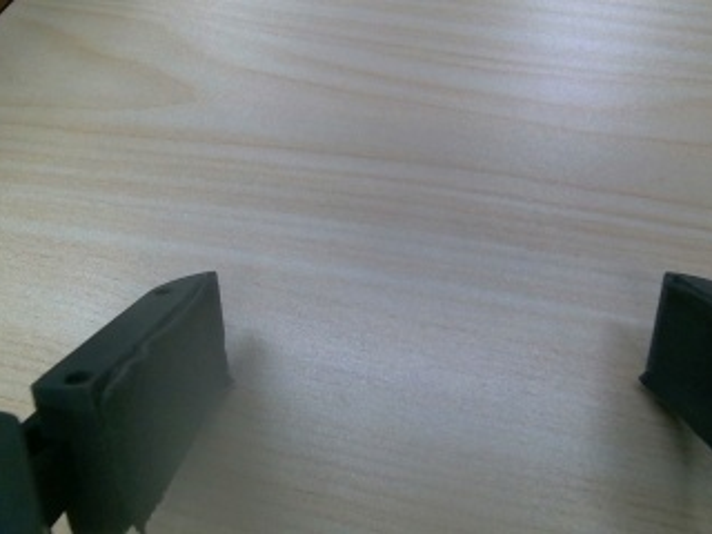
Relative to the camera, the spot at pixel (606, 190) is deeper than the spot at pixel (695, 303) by 46 millimeters.
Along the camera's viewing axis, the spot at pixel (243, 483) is 93 millimeters out.
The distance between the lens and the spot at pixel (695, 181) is 118 millimeters.
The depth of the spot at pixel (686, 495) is 86 millimeters.
